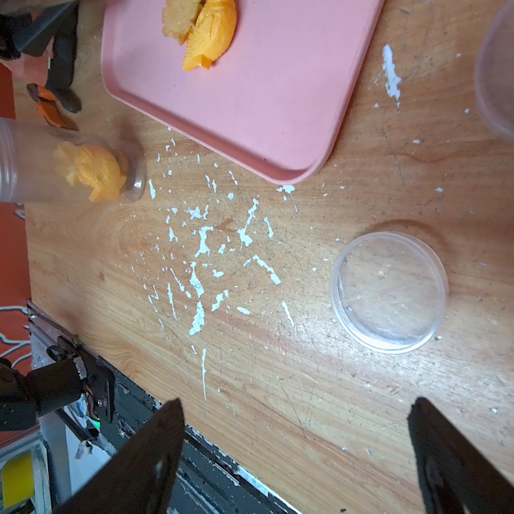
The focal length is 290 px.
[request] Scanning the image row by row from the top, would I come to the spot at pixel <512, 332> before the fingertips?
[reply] yes
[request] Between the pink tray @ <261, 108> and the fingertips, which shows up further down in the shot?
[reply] the fingertips
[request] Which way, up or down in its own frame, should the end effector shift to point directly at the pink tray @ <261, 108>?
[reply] up
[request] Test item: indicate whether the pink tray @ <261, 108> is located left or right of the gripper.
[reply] left
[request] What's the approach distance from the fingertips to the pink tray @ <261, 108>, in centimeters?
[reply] 16.8
